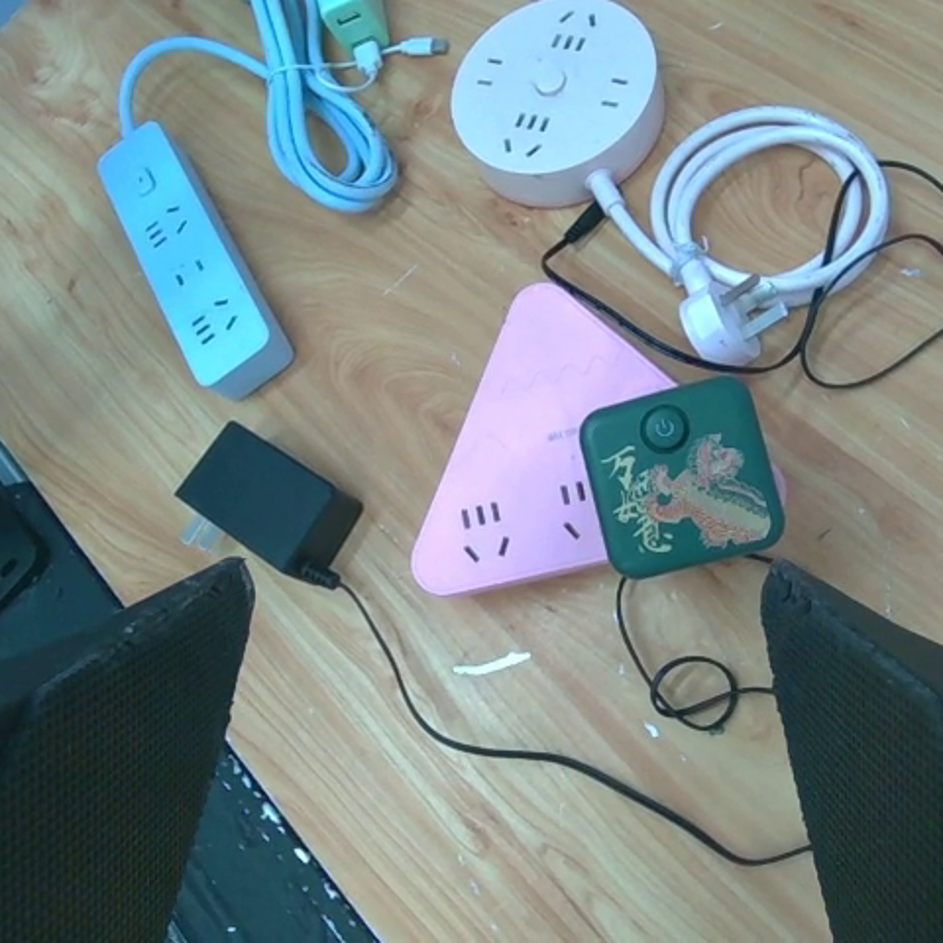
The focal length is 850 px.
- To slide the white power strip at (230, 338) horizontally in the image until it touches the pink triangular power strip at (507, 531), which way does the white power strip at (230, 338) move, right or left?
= right
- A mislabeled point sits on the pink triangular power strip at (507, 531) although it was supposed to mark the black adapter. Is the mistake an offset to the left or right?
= right
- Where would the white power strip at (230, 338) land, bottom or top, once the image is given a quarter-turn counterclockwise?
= bottom
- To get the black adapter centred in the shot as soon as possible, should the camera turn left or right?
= left
